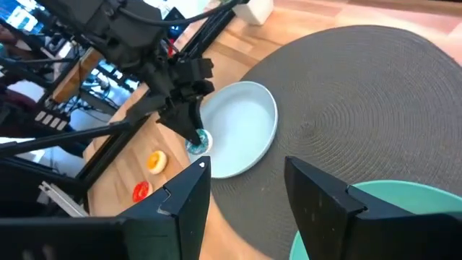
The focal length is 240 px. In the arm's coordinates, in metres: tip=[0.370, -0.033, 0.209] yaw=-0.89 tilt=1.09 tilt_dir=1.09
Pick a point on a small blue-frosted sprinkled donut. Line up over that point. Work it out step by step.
Small blue-frosted sprinkled donut: at (201, 148)
Where the gripper would land: (361, 235)
Gap right in the picture ≈ -0.196 m
Gap up in the picture ≈ 0.149 m
Picture right, in the arm's axes = (cos(yaw), sin(yaw)) = (cos(-0.89), sin(-0.89)) = (0.629, -0.777)
Picture up, in the arm's axes = (-sin(yaw), cos(yaw)) = (0.777, 0.629)
Move = gap right × picture right + gap up × picture up = -0.196 × (0.629, -0.777) + 0.149 × (0.777, 0.629) = (-0.008, 0.246) m
Target = tip + move = (0.370, -0.033) + (-0.008, 0.246) = (0.362, 0.213) m
Length of the move = √((-0.008)² + 0.246²) = 0.246 m
Already lined up (within 0.02 m)? 0.246 ≥ 0.02, so no
